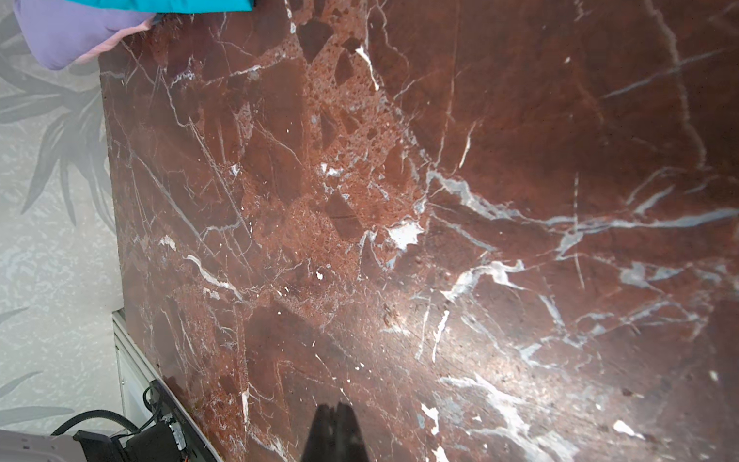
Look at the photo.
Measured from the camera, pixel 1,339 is 485 millimeters away.
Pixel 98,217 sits 557 millimeters from the camera.
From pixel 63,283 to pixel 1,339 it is 119 millimeters.
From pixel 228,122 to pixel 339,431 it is 264 millimeters.
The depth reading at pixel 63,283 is 537 millimeters.
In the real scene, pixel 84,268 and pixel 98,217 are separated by 96 millimeters, point to point.
